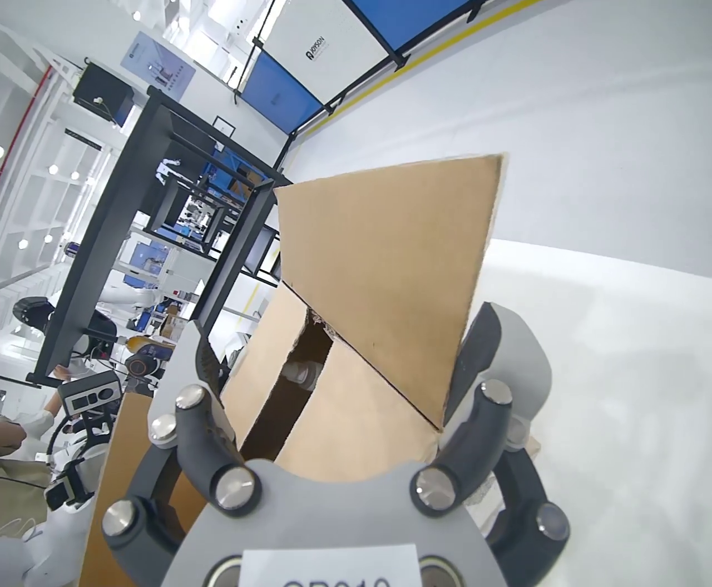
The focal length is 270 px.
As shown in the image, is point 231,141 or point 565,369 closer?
point 565,369

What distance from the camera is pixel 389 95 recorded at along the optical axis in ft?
7.509

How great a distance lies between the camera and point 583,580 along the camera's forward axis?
6.40 inches

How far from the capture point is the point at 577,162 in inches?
33.92

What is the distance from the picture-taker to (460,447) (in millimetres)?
63

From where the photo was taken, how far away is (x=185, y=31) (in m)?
3.087

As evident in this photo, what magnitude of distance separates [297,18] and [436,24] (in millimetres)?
1319

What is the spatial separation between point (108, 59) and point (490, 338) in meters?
4.918

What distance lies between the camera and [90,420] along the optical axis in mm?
337

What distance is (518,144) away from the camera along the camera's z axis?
3.544 feet

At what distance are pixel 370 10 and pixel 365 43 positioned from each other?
0.317 meters

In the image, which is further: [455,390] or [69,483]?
[69,483]

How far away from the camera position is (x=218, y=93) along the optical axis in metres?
3.425

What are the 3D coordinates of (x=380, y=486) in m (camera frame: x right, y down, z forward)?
(0.007, 0.041, 0.059)

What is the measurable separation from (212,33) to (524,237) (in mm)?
4532

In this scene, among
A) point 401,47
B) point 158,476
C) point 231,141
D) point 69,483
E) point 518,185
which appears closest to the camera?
point 158,476

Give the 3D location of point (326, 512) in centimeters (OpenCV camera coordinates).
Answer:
(-0.4, 4.4, 5.5)

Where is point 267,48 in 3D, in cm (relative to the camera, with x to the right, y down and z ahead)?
(-86.6, -272.3, 269.6)

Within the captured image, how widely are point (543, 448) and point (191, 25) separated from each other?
510.6cm

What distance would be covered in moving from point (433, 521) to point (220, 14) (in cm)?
490.4

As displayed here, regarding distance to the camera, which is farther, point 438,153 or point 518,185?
point 438,153

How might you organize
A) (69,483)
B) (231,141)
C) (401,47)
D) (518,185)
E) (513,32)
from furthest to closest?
(401,47) > (513,32) > (518,185) > (231,141) > (69,483)

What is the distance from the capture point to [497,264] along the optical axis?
302 mm
